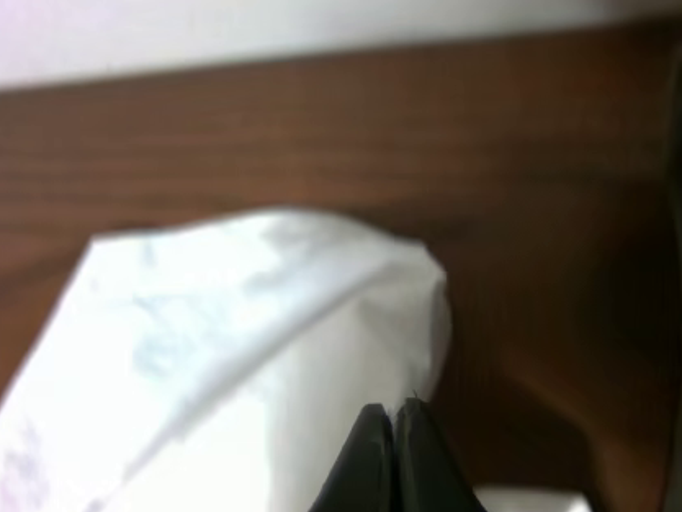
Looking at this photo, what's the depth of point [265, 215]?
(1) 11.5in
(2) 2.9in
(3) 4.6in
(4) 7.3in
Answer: (4)
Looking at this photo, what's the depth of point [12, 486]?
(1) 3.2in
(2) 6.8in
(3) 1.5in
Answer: (2)
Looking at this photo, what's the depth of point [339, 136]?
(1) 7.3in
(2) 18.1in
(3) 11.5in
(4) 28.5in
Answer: (1)
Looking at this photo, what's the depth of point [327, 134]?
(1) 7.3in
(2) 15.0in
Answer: (1)
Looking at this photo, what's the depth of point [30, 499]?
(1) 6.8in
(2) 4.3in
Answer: (1)
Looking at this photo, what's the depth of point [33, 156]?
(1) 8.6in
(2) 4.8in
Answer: (1)
